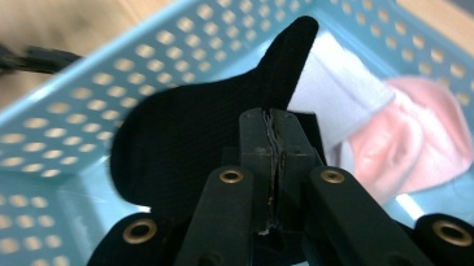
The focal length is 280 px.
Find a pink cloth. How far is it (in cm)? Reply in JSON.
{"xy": [412, 147], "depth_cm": 17.4}
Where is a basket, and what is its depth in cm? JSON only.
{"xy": [46, 206], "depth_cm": 19.3}
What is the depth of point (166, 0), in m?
0.28
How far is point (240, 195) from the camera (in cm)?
6.5
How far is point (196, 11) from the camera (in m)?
0.17
